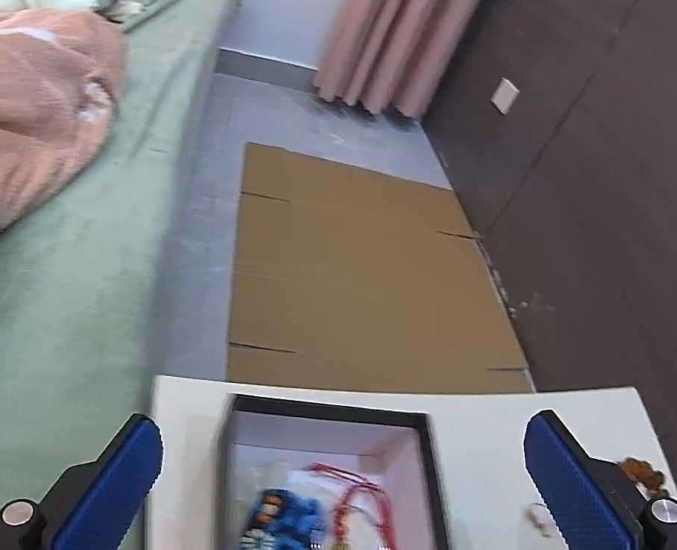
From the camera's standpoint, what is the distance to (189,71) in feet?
1.873

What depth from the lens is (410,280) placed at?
1.122 metres

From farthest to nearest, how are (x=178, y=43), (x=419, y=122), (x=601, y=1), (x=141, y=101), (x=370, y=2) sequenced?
1. (x=419, y=122)
2. (x=370, y=2)
3. (x=601, y=1)
4. (x=178, y=43)
5. (x=141, y=101)

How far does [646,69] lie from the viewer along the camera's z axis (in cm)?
77.3

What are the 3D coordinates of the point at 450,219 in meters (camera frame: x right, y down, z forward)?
(0.343, -0.173, 1.377)

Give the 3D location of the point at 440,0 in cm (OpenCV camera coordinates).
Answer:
(34.9, -95.4, 136.1)

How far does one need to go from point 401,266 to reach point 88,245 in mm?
903

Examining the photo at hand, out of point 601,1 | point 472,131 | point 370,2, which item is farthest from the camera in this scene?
point 472,131

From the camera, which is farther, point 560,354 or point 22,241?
point 560,354

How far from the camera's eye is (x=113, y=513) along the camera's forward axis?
76 mm

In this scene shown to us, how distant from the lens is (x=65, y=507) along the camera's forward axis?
6.6 cm

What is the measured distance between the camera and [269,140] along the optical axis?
135.9 centimetres

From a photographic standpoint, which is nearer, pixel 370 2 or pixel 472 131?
pixel 370 2

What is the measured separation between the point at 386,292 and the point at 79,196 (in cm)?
80.3

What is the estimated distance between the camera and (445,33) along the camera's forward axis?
142.9 centimetres

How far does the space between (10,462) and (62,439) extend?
0.036 metres

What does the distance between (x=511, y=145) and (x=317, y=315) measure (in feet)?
2.507

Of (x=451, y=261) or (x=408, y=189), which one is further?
(x=408, y=189)

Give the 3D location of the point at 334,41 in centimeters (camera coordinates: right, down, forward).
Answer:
(-1.3, -80.1, 143.2)

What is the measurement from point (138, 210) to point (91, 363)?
6.21 inches

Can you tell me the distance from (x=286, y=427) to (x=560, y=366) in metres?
0.904

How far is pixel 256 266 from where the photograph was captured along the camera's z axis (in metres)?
0.988

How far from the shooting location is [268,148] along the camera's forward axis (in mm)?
1326
